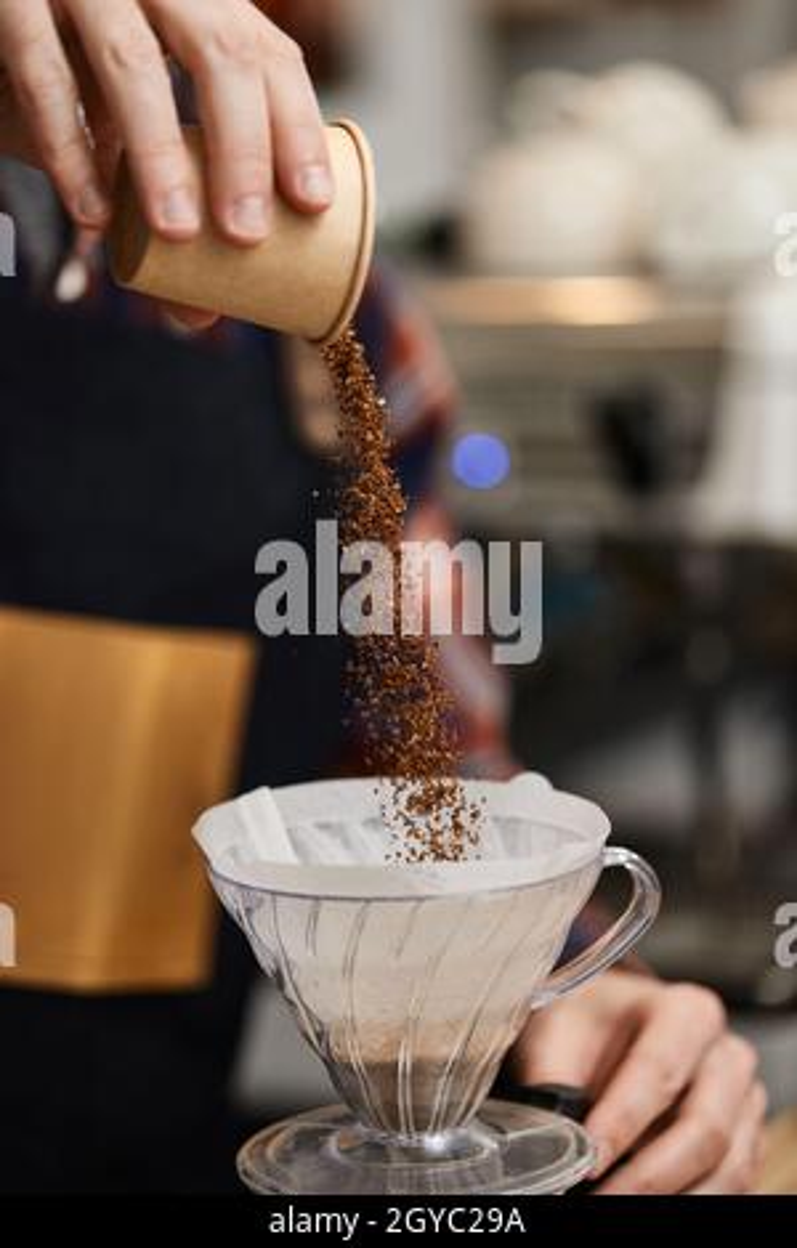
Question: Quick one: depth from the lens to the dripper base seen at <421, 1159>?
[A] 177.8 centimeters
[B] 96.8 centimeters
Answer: [B]

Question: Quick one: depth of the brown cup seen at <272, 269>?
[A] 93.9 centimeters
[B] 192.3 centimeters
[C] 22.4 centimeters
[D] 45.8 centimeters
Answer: [A]

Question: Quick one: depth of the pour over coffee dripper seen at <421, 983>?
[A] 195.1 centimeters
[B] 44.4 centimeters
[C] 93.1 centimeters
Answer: [C]

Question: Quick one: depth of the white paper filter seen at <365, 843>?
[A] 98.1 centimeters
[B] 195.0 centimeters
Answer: [A]

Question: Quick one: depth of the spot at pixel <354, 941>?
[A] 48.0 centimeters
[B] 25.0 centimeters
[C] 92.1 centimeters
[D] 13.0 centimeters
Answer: [C]

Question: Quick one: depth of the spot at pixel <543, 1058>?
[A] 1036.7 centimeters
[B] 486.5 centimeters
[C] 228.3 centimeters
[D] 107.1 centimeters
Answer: [D]

